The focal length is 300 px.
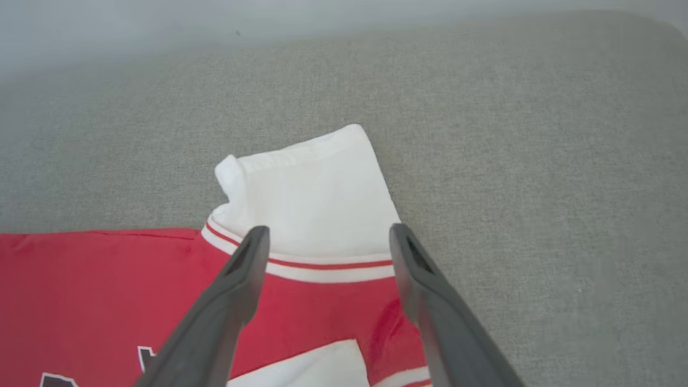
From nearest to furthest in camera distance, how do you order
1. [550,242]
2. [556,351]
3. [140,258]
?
[556,351], [550,242], [140,258]

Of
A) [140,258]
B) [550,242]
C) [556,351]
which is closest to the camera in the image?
[556,351]

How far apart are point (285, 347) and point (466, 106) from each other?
232 mm

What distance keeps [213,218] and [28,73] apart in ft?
1.96

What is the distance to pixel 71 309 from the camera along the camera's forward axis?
0.715 feet

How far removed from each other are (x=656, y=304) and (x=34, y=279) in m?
0.47

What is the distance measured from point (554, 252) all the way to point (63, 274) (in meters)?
0.37

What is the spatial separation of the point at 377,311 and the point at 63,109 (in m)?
0.38

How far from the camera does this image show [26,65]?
506 millimetres

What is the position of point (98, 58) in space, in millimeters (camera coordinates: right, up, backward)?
(-403, 222, -502)

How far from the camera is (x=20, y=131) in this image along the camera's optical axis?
0.31 metres

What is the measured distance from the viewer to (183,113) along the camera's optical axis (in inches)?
11.37

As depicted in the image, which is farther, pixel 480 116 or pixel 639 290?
pixel 480 116

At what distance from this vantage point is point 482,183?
22.6 centimetres

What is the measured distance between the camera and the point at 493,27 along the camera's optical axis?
0.996 feet

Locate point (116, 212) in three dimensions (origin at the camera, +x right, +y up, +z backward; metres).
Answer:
(-0.191, -0.016, -0.248)

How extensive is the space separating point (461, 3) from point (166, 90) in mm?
387

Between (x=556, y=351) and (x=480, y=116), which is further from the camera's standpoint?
(x=480, y=116)

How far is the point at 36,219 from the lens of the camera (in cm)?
25.5

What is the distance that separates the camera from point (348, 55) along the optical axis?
0.990 feet

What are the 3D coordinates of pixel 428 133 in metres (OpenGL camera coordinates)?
(0.067, 0.047, -0.248)

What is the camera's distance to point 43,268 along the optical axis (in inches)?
9.20
